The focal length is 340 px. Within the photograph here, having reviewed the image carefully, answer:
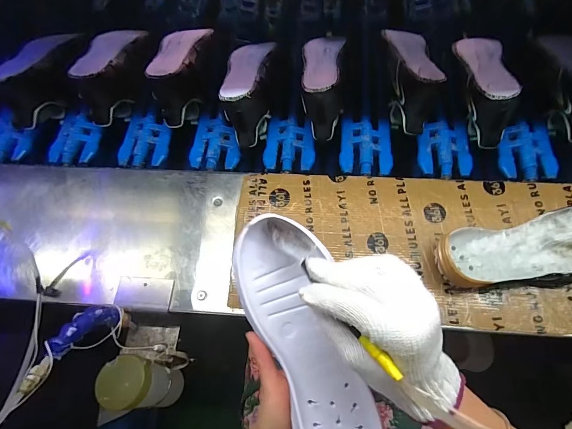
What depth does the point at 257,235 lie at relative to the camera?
325 millimetres

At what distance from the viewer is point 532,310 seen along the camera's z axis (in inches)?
17.68

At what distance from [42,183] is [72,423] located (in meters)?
0.475

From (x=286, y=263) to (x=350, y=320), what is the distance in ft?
0.374

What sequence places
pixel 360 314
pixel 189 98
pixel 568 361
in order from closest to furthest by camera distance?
pixel 360 314, pixel 189 98, pixel 568 361

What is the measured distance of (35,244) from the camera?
0.559 m

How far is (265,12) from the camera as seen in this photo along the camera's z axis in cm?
77.5

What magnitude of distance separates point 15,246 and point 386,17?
83.3 centimetres

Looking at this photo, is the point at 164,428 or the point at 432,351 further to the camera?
the point at 164,428

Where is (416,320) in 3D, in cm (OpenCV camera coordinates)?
(9.3, 7.6, 23.3)

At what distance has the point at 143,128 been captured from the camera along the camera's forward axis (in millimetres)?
674

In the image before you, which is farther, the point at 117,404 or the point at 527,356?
the point at 527,356

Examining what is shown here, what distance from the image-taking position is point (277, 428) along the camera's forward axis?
319 millimetres

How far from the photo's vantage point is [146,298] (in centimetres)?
50.6

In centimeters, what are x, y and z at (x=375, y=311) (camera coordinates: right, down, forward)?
(6.4, 6.9, 23.5)

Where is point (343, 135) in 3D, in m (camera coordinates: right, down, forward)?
(0.109, -0.147, 0.637)

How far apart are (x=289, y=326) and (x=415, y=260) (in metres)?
0.250

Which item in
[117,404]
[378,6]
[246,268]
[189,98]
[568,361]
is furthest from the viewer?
[568,361]

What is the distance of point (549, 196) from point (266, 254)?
0.468 metres

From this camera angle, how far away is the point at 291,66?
2.346 feet

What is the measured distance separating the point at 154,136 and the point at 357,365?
1.897ft

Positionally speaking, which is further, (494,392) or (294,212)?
(494,392)

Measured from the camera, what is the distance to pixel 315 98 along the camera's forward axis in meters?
0.557
